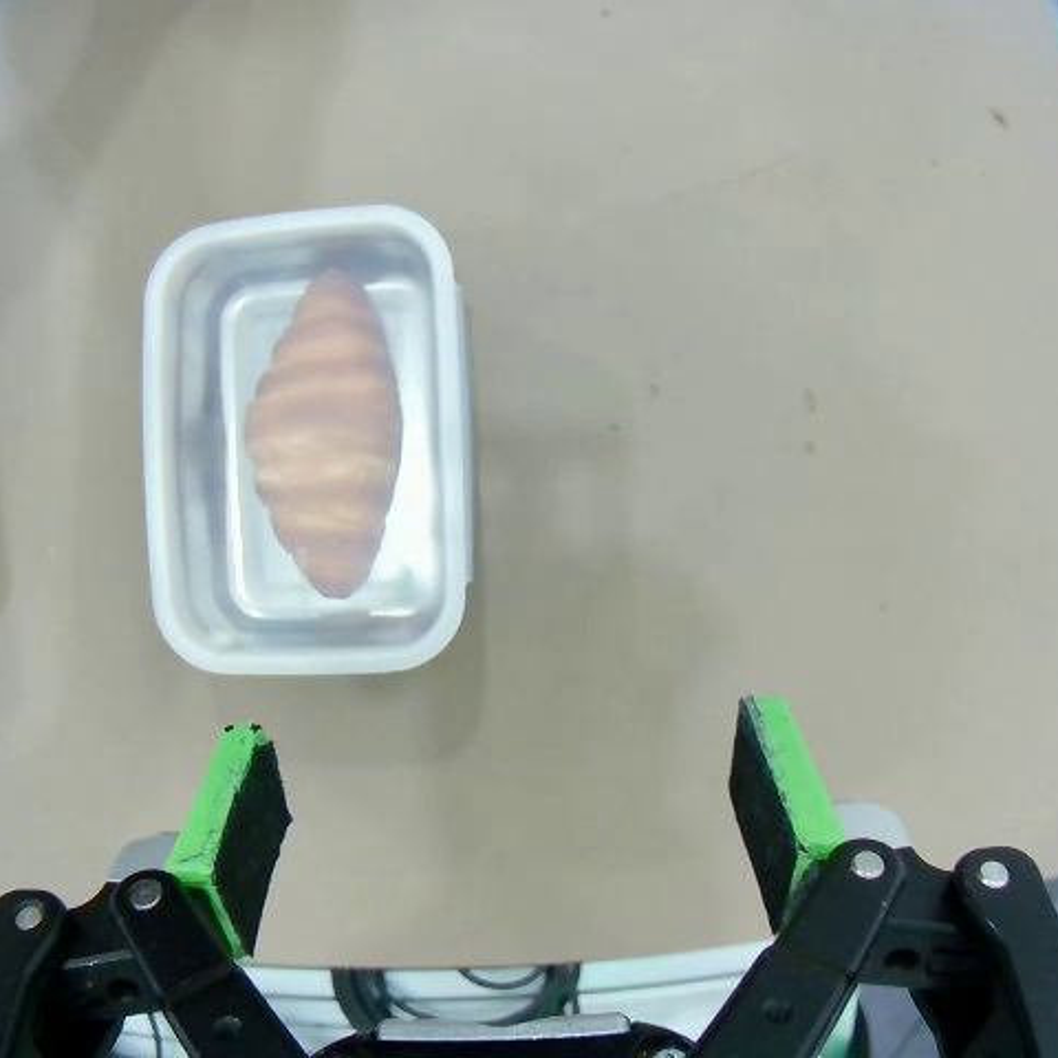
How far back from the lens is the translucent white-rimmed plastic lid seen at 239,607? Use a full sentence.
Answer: The translucent white-rimmed plastic lid seen at 239,607 has a depth from the camera of 37.0 cm.
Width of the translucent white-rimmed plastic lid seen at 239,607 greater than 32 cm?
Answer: nope
